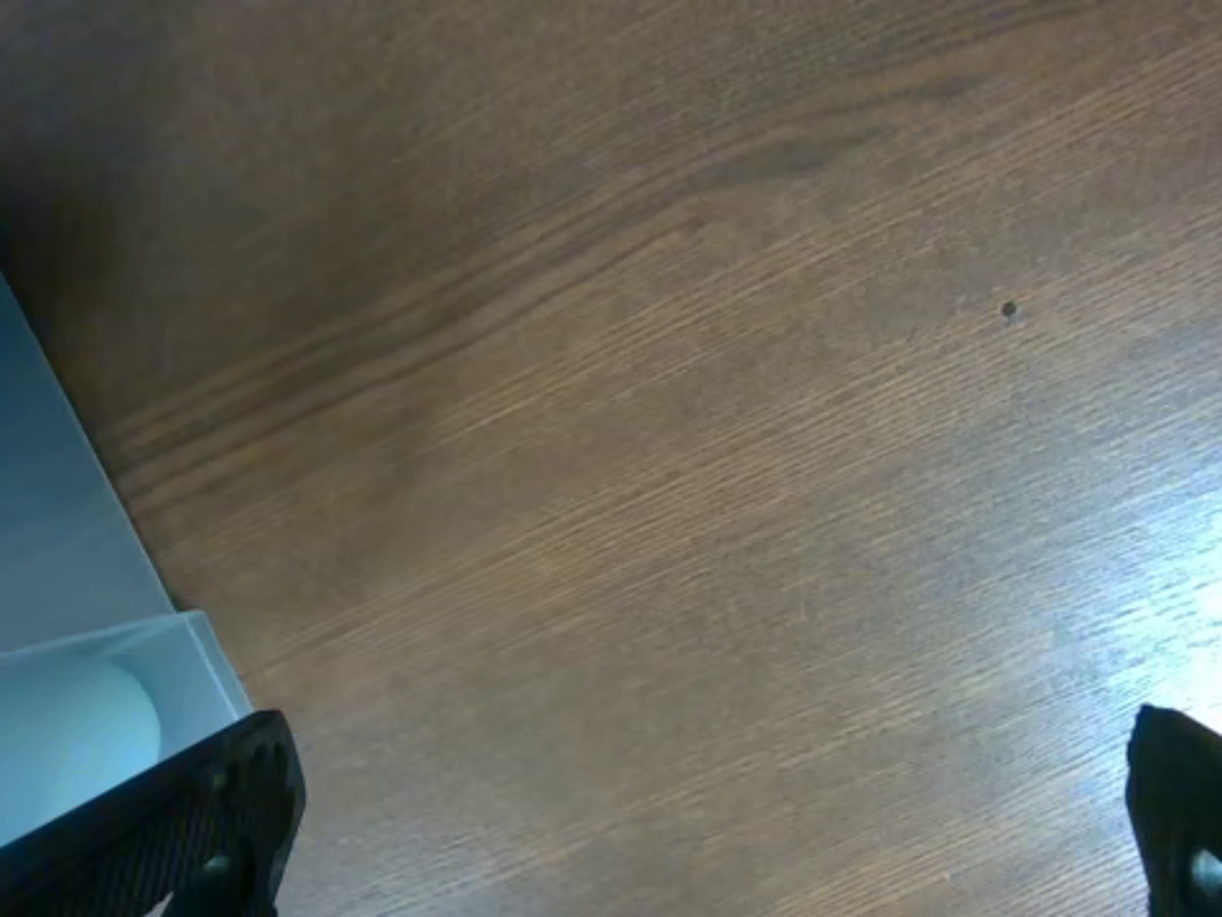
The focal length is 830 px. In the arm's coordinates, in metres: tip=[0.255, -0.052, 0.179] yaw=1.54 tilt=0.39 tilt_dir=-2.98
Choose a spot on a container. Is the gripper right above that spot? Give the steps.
Container: at (59, 683)
Where the gripper would land: (739, 530)
Gap right in the image ~ -0.213 m
Gap up in the image ~ -0.047 m
Image right, in the arm's axes = (cos(yaw), sin(yaw)) = (cos(1.54), sin(1.54)) = (0.031, 1.000)
Image up, in the arm's axes = (-sin(yaw), cos(yaw)) = (-1.000, 0.031)
Move = gap right * image right + gap up * image up = -0.213 * (0.031, 1.000) + (-0.047) * (-1.000, 0.031) = (0.040, -0.214) m
Target = tip + move = (0.255, -0.052) + (0.040, -0.214) = (0.295, -0.266) m
Distance to move = sqrt(0.040**2 + (-0.214)**2) = 0.218 m
Lined up (within 0.02 m)? 0.218 >= 0.02, so no
